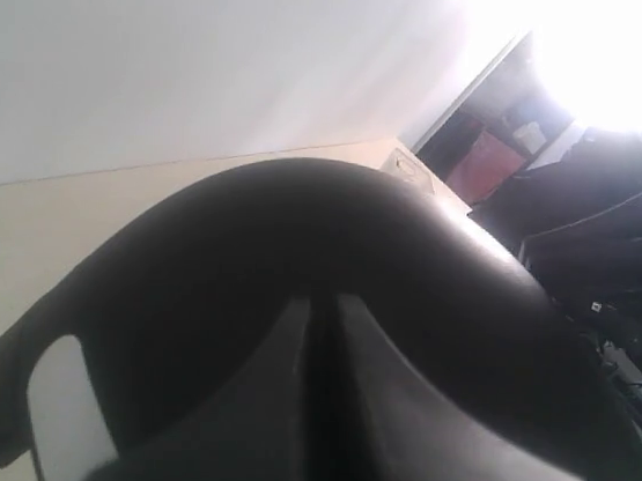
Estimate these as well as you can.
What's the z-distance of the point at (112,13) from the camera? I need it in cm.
Depth: 50.3 centimeters.
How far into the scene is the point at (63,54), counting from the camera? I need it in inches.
The depth is 19.9 inches.
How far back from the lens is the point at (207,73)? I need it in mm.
Maybe 682 millimeters.
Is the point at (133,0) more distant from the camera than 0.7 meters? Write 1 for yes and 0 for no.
0
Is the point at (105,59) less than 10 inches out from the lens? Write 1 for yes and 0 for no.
0
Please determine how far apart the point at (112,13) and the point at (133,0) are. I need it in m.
That's roughly 0.022 meters.
